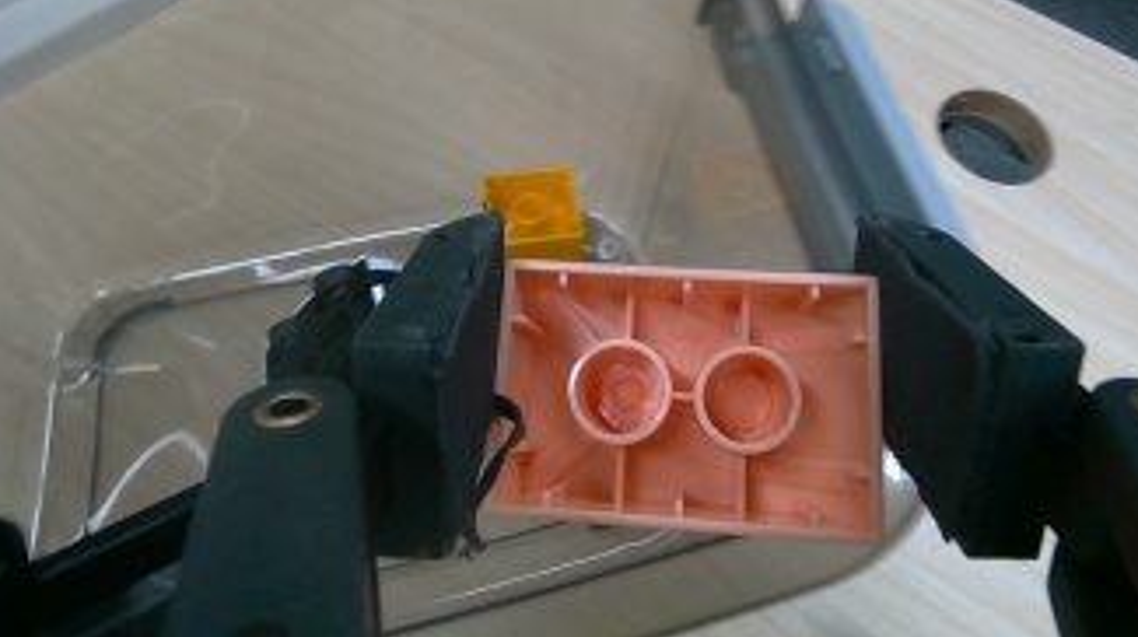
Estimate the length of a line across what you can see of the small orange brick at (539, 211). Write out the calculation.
True span ≈ 3.1 cm
Opposite edges: (491, 211), (583, 211)
Apparent span = 583 - 491 = 92 px
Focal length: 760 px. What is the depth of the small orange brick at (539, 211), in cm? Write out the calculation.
Distance = focal length * true span / apparent span = 760 * 3.1 / 92 = 25.6 cm
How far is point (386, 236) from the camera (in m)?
0.276
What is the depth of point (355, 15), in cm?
20.0
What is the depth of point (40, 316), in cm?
24.0
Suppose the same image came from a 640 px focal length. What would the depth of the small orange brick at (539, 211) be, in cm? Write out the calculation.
Distance = focal length * true span / apparent span = 640 * 3.1 / 92 = 21.6 cm
